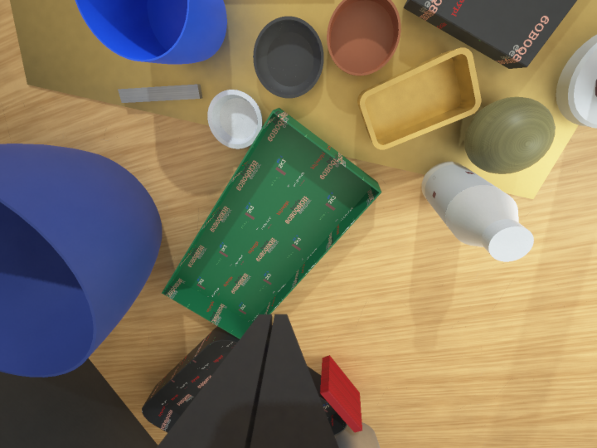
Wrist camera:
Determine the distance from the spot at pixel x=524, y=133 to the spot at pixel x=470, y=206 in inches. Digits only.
3.2

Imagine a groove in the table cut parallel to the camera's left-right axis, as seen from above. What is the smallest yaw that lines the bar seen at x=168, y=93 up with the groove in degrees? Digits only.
3

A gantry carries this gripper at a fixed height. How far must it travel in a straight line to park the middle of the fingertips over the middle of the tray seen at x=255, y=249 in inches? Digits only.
5.4

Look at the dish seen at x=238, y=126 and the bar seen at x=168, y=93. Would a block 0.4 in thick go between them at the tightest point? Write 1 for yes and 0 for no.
1

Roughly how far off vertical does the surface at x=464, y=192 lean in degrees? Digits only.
0

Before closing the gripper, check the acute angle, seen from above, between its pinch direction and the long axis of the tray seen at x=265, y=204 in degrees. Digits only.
54

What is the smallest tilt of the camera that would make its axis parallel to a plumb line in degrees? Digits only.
27

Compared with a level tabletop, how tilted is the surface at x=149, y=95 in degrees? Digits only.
0

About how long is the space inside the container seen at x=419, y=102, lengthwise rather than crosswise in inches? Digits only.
3.7

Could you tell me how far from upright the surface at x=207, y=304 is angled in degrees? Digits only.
0

